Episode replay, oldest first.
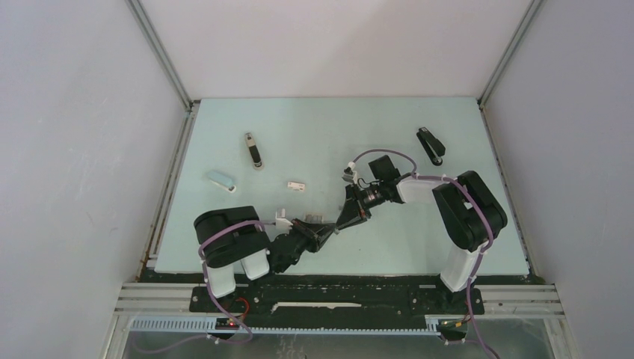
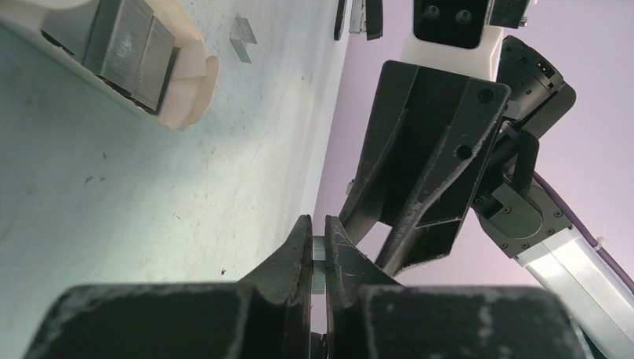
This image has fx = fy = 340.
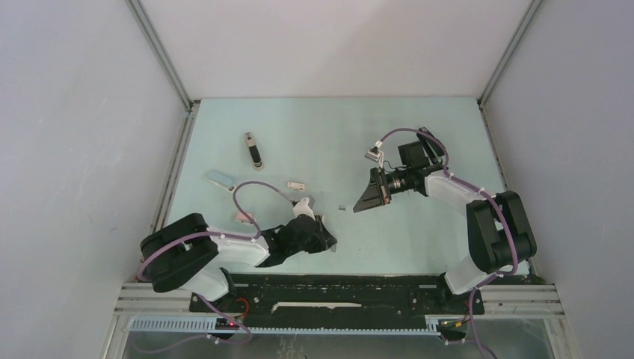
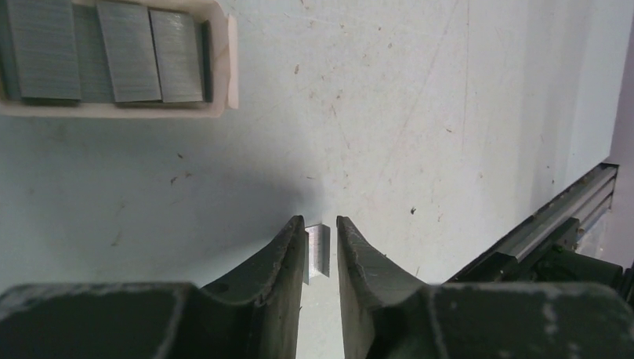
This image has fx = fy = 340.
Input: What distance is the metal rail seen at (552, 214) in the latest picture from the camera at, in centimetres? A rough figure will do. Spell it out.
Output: thirty-nine centimetres
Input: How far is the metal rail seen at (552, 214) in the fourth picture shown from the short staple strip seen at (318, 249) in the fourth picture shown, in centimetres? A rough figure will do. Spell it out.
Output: thirty-six centimetres
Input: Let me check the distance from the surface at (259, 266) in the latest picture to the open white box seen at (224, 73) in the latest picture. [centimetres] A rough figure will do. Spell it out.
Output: six centimetres
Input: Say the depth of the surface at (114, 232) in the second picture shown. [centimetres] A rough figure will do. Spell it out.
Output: eleven centimetres
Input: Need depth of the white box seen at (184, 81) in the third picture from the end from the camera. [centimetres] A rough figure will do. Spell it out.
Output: twelve centimetres
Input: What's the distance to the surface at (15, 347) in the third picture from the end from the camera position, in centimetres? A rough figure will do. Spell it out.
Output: nine centimetres
